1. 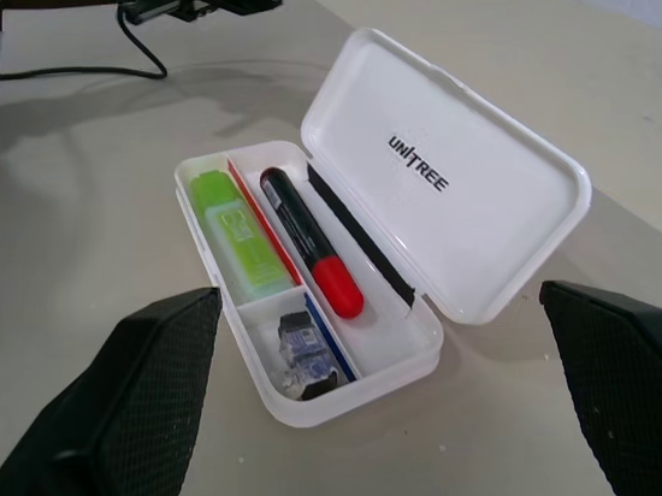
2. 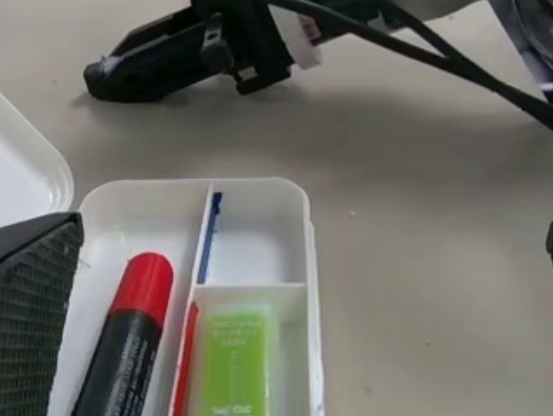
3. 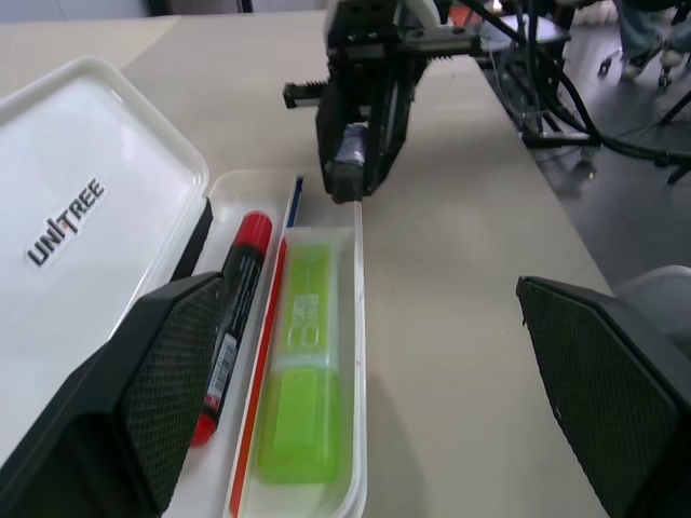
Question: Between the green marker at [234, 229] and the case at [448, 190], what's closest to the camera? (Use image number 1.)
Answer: The case

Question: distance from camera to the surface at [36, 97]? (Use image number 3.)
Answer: Approx. 17.5cm

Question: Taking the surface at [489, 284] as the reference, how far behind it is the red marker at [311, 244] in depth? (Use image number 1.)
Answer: Approx. 5.7cm

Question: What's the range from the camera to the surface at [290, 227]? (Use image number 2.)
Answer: Approx. 25.2cm

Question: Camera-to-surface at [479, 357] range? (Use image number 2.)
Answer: Approx. 20.6cm

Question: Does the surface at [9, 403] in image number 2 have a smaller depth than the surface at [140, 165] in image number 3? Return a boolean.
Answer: True

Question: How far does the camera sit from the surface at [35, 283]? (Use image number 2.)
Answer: Approx. 8.3cm

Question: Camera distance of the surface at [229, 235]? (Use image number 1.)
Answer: Approx. 27.0cm

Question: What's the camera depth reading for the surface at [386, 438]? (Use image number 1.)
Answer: Approx. 20.1cm

